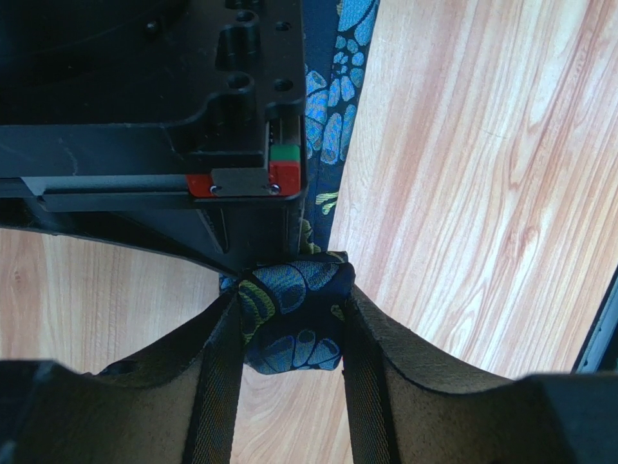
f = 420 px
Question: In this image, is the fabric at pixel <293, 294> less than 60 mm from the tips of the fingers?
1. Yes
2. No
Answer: 1. Yes

